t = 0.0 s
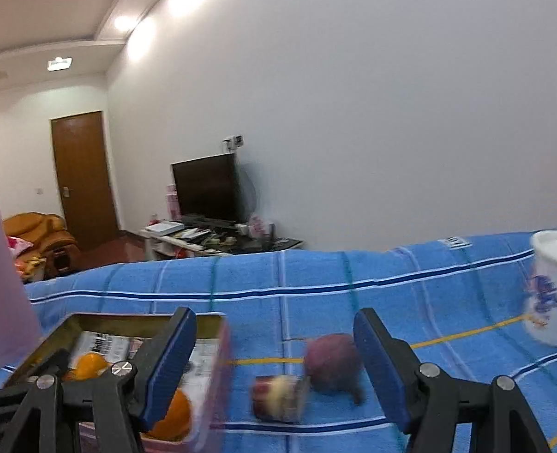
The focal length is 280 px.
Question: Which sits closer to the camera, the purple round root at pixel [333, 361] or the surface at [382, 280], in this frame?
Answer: the purple round root at pixel [333, 361]

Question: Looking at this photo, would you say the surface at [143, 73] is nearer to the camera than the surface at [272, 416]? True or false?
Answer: false

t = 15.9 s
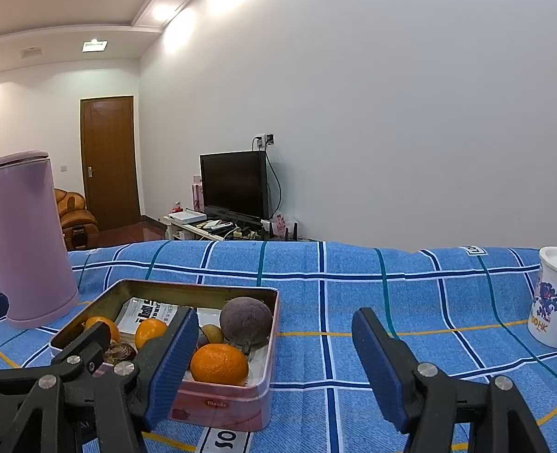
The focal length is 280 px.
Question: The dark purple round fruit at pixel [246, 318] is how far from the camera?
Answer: approximately 254 millimetres

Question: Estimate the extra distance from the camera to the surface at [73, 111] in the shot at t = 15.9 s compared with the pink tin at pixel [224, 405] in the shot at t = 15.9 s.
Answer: approximately 3006 millimetres

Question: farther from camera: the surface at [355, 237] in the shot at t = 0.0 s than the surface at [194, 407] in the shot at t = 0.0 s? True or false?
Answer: true

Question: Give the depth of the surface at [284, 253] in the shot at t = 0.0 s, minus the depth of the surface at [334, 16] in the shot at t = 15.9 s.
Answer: -932 millimetres

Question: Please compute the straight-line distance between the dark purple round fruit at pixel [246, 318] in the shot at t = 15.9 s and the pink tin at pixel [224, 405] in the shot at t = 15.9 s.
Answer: approximately 99 millimetres

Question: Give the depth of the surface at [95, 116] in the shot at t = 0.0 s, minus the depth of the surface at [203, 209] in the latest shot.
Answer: 1096 millimetres

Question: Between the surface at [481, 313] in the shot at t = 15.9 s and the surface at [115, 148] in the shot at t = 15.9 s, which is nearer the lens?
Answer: the surface at [481, 313] in the shot at t = 15.9 s

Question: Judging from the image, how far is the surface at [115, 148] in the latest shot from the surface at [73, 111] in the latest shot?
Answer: approximately 963 millimetres

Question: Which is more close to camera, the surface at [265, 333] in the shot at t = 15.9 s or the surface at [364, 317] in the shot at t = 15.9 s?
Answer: the surface at [364, 317] in the shot at t = 15.9 s

